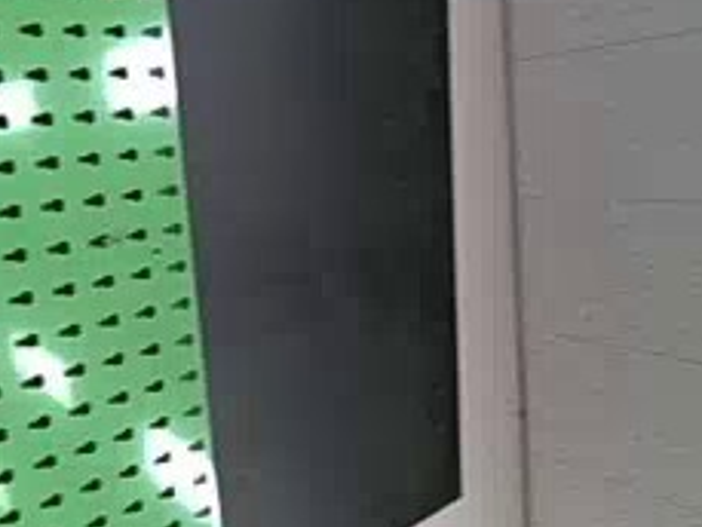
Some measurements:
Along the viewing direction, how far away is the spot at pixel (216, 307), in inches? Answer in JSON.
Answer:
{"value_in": 38.0}
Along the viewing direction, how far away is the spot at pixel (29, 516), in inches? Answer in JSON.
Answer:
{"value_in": 29.1}
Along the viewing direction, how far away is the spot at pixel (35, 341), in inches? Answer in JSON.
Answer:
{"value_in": 28.7}
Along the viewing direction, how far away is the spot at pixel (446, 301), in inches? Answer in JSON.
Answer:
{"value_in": 52.2}
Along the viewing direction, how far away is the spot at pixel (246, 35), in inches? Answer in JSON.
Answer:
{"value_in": 37.1}
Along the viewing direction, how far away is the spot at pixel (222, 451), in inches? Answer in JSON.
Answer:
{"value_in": 39.5}
